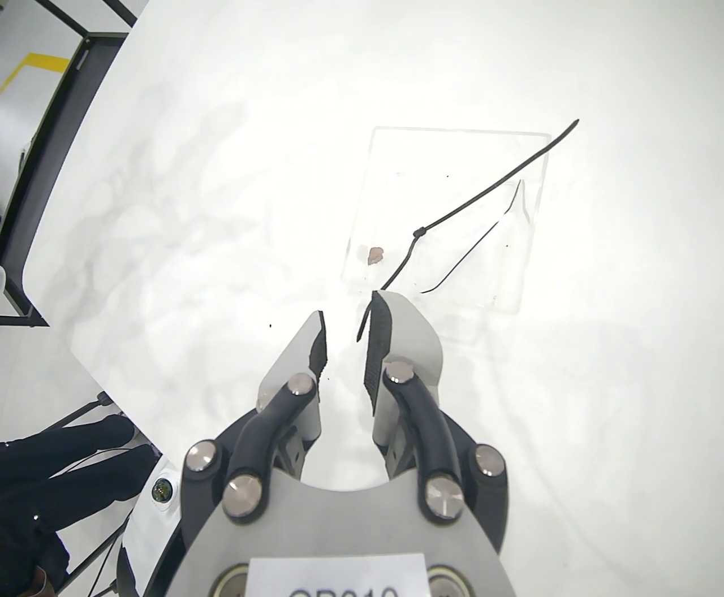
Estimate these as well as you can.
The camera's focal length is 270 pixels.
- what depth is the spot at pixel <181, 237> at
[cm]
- 25.1 centimeters
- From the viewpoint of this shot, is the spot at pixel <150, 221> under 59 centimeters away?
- Yep
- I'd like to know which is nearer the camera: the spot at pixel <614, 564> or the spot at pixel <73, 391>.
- The spot at pixel <614, 564>
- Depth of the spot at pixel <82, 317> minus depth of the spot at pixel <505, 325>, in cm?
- 11.1 centimeters
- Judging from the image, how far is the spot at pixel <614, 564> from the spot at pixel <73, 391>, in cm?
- 151.9 centimeters
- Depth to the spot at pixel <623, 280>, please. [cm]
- 15.6 centimeters
